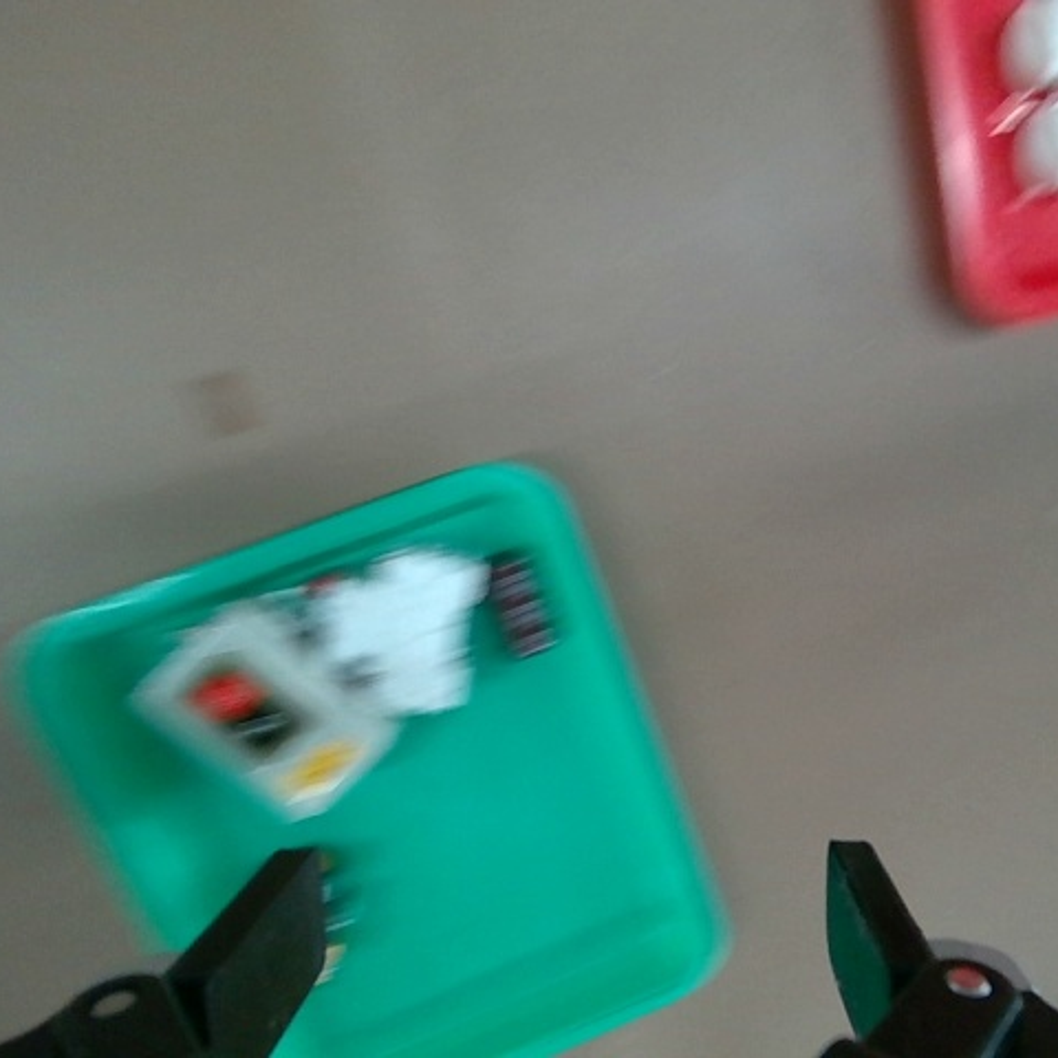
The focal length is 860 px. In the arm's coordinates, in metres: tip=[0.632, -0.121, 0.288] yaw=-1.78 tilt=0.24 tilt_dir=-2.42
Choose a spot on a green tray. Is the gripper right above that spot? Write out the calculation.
Green tray: pixel (516, 847)
Going straight down, the gripper lands at: (505, 535)
Error right in the picture ≈ -0.002 m
Error up in the picture ≈ -0.181 m
Picture right, in the arm's axes = (cos(yaw), sin(yaw)) = (cos(-1.78), sin(-1.78)) = (-0.208, -0.978)
Picture up, in the arm's axes = (-sin(yaw), cos(yaw)) = (0.978, -0.208)
Move = error right × picture right + error up × picture up = -0.002 × (-0.208, -0.978) + (-0.181) × (0.978, -0.208) = (-0.177, 0.040) m
Target = tip + move = (0.632, -0.121) + (-0.177, 0.040) = (0.455, -0.081) m
Distance to move = √((-0.177)² + 0.040²) = 0.181 m
Lined up (within 0.02 m)? 0.181 ≥ 0.02, so no
